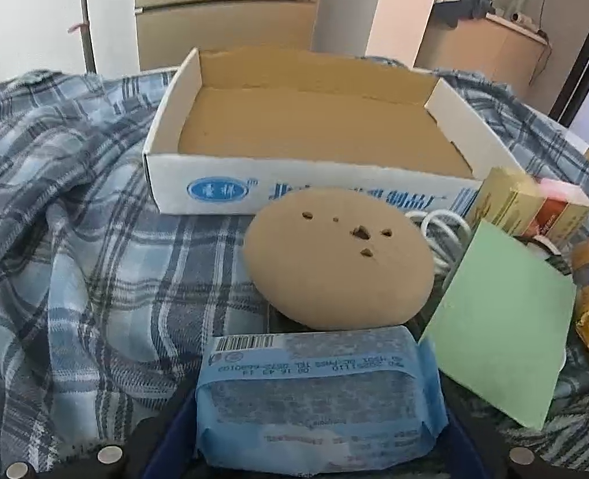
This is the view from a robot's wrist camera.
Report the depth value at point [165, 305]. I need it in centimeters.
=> 14.8
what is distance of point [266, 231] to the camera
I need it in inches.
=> 5.7
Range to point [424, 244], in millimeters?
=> 150
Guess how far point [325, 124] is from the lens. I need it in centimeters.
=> 27.8
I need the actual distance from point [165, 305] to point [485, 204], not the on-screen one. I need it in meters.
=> 0.177
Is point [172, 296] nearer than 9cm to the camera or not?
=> No
